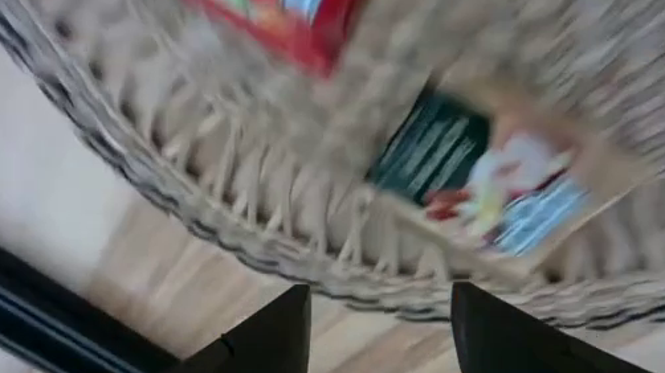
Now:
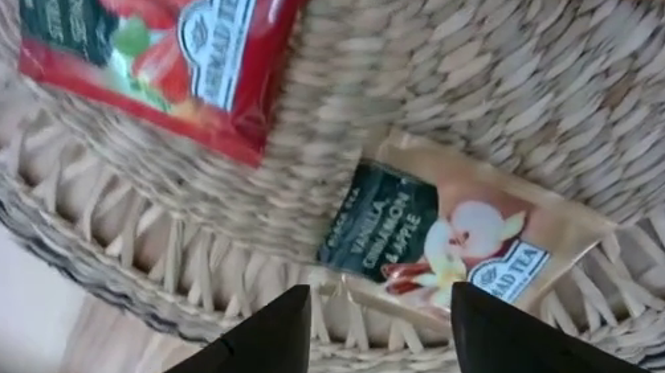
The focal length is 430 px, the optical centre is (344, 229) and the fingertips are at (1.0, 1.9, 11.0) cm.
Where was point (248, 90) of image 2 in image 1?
out of view
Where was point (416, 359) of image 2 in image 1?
[440, 287]
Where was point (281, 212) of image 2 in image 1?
[338, 128]
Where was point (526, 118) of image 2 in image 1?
[590, 58]
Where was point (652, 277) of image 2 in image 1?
out of view
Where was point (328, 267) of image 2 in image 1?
[374, 186]
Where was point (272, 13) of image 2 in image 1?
out of view
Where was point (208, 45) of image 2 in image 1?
out of view
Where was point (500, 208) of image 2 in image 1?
[550, 144]
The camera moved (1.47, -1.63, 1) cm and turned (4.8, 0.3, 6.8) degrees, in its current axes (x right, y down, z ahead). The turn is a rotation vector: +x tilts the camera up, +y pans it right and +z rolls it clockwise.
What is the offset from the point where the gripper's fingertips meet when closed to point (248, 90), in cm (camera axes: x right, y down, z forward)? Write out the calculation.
Same point in image 1: out of view, so can't triangulate
Depth by eye ≈ 11.4 cm
Right of the camera = (x - centre x) * depth / focal length = (248 - 344) * 11.4 / 430 = -2.5 cm
Down from the camera = (y - centre y) * depth / focal length = (90 - 229) * 11.4 / 430 = -3.7 cm
From the fingertips = (right, down, depth) - fingertips = (-2.5, -3.7, 11.4) - (1.0, 1.9, 11.0) = (-3.5, -5.6, 0.4) cm
Between the fingers? no
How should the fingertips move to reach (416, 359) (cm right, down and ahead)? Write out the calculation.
Same point in image 1: (440, 287)
Lens distortion: small
Corrected for the turn = (440, 287) rotated by (-4.8, -0.3, -6.8) degrees = (447, 312)
Shift in y = 312 - 359 = -47 px
Pixels from centre = 312 - 229 = 83 px
Depth = (focal length * move down - pixels from centre * move ahead) / shift = (430 * (-1.63) - 83 * 1) / (-47) = (-700.9 - 83) / (-47) = -783.9 / (-47) = 16.7 cm
Right of the camera = (x - centre x) * depth / focal length = (416 - 344) * 16.7 / 430 = 2.8 cm
Down from the camera = (y - centre y) * depth / focal length = (359 - 229) * 16.7 / 430 = 5.0 cm
From the fingertips = (right, down, depth) - fingertips = (2.8, 5.0, 16.7) - (1.0, 1.9, 11.0) = (1.8, 3.1, 5.7) cm
Between the fingers? no
